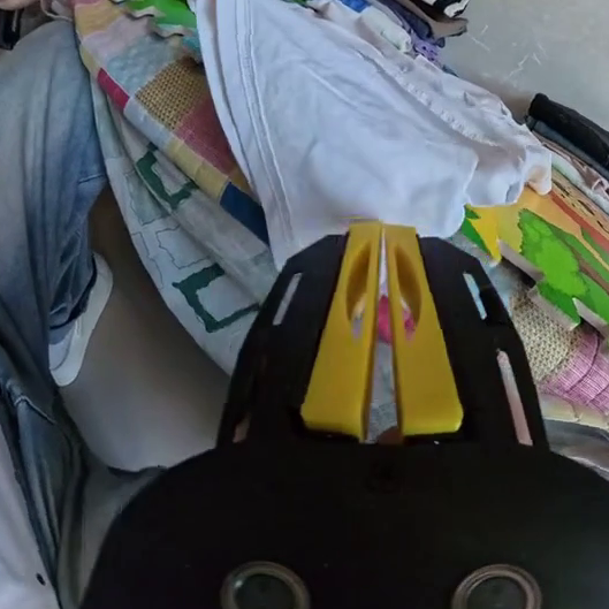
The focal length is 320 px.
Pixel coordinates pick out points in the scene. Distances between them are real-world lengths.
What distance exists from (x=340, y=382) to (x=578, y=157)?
1016mm

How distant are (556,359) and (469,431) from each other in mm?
283

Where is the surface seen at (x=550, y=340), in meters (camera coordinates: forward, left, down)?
(0.249, -0.226, 0.046)

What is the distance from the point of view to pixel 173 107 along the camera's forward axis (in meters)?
0.296

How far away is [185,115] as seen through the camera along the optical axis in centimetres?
29.4

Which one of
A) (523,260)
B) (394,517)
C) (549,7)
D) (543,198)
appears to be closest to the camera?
(394,517)

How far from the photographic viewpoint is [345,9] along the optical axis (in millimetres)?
603

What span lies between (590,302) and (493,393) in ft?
0.946

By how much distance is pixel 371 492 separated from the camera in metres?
0.050

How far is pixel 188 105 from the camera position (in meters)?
0.296

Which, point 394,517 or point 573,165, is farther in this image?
point 573,165

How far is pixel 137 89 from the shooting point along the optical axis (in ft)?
0.978

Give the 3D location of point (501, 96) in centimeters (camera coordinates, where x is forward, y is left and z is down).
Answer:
(93.5, -76.6, -81.2)

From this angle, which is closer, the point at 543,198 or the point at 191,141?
the point at 191,141

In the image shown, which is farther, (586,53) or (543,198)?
(586,53)

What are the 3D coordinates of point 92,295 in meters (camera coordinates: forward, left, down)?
(0.731, 0.521, 0.004)

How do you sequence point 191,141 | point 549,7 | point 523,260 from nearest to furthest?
point 523,260
point 191,141
point 549,7

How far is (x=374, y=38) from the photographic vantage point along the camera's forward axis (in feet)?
1.885

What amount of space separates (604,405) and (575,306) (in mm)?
157

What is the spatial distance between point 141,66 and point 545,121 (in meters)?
0.974

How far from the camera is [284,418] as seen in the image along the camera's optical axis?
0.068 meters

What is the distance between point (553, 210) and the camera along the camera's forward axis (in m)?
0.351

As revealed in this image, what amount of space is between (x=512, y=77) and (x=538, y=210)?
1.048 m
